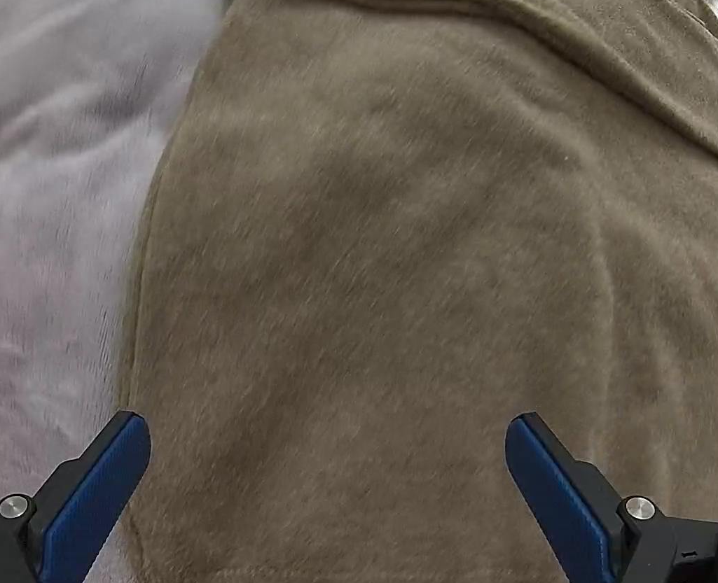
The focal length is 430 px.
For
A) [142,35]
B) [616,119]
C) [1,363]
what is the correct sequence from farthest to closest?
[616,119]
[142,35]
[1,363]

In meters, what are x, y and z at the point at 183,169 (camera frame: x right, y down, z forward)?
(-0.072, -0.051, 0.163)

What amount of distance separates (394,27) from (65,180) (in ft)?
0.57

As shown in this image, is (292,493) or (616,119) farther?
(616,119)

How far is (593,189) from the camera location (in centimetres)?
19.5

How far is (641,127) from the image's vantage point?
21.6cm

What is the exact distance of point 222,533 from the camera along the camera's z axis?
0.475 feet

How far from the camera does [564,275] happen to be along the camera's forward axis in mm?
181

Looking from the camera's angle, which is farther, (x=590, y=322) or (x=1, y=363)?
(x=590, y=322)

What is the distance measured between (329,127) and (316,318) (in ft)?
0.27

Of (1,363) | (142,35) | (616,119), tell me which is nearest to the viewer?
(1,363)

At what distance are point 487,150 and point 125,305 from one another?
0.17m

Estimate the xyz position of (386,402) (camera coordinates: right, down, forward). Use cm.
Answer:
(1.1, 4.3, 16.4)

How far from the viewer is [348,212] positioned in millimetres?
171

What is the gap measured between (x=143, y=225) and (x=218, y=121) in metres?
0.06

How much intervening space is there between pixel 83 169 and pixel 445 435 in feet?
0.64

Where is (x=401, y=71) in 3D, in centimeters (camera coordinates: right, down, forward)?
(2.2, -10.3, 18.3)

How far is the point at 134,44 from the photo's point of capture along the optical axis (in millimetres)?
169

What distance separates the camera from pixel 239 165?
0.546ft

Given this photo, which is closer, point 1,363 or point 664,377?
point 1,363

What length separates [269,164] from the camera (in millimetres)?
168

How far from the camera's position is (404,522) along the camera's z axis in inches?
6.15

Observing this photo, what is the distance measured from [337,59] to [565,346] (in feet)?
0.55
